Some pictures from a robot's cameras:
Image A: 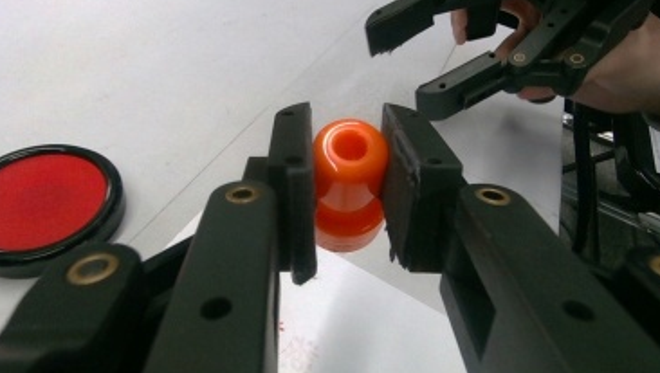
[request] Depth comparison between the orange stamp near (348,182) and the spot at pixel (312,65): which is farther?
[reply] The spot at pixel (312,65).
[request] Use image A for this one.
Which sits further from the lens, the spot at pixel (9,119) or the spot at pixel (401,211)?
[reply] The spot at pixel (9,119).
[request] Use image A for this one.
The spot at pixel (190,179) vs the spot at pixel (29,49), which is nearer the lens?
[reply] The spot at pixel (190,179).
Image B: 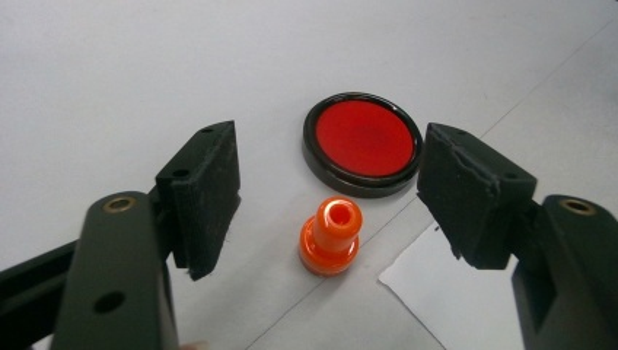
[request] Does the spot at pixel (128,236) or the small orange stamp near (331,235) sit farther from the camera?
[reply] The small orange stamp near (331,235).
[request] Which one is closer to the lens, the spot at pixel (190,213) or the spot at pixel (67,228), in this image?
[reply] The spot at pixel (190,213).
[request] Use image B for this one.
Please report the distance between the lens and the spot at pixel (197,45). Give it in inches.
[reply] About 8.7 inches.
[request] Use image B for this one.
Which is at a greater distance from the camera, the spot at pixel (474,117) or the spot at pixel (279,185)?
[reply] The spot at pixel (474,117).
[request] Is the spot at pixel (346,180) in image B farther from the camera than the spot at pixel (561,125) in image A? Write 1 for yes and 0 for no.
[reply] 0
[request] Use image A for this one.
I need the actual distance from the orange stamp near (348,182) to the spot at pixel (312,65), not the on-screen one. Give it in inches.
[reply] About 9.1 inches.
